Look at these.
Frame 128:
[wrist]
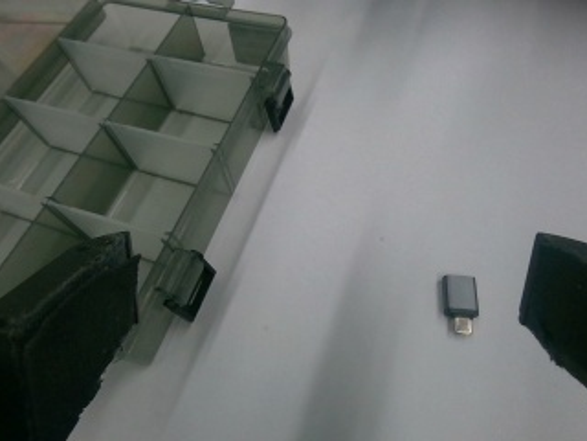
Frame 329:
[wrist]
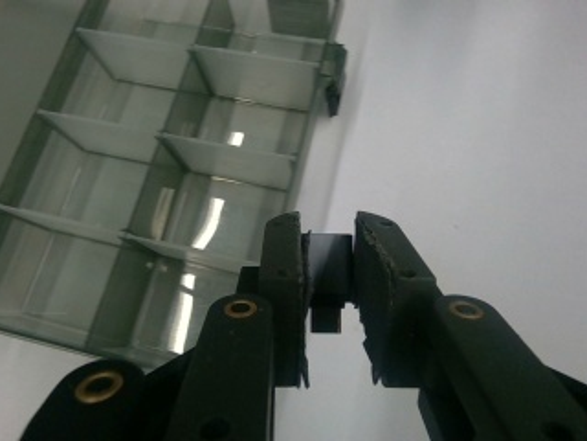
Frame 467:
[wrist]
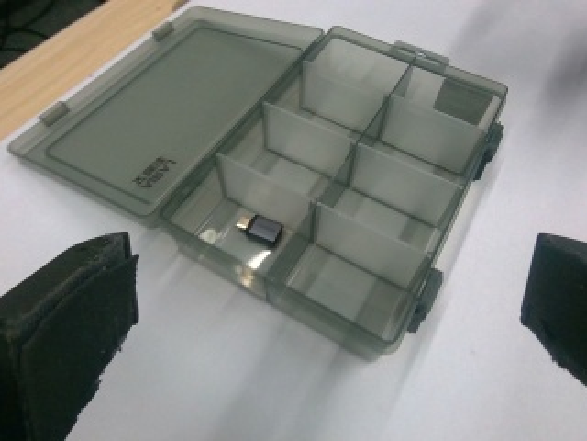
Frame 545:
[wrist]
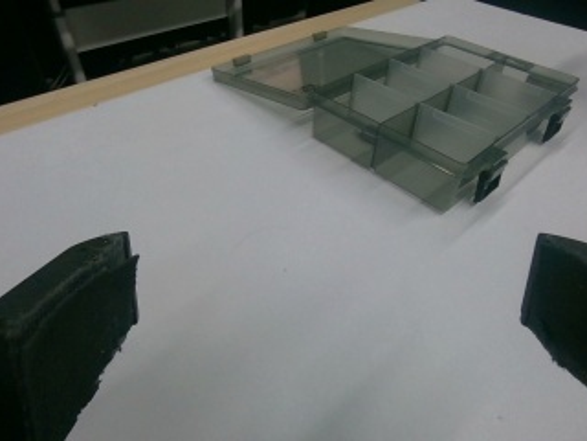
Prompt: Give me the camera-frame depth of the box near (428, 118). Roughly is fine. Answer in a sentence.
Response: It's about 12 inches away.

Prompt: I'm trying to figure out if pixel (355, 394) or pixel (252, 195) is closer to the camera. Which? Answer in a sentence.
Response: It's pixel (355, 394).

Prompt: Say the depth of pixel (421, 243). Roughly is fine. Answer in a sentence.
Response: Pixel (421, 243) sits about 10 inches away.

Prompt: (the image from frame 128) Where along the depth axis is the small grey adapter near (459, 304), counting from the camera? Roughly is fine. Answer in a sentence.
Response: It's about 7 inches away.

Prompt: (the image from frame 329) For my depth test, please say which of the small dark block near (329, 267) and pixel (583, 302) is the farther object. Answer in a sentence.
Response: The farther one is pixel (583, 302).

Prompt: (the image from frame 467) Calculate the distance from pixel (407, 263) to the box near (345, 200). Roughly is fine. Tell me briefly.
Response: Just about 3 inches.

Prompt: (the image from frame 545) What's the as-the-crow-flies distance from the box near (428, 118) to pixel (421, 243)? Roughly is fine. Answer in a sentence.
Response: My estimate is 4 inches.

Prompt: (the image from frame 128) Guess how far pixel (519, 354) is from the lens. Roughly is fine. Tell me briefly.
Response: Roughly 7 inches from the viewpoint.

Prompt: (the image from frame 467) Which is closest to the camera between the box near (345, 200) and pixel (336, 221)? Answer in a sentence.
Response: Pixel (336, 221) is in front.

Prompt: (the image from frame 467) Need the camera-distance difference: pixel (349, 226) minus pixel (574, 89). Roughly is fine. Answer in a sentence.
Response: My estimate is -5 inches.

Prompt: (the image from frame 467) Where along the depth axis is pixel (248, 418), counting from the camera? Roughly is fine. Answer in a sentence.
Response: It's about 8 inches away.

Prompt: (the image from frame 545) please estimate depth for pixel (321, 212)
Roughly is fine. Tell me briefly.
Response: 11 inches, roughly.

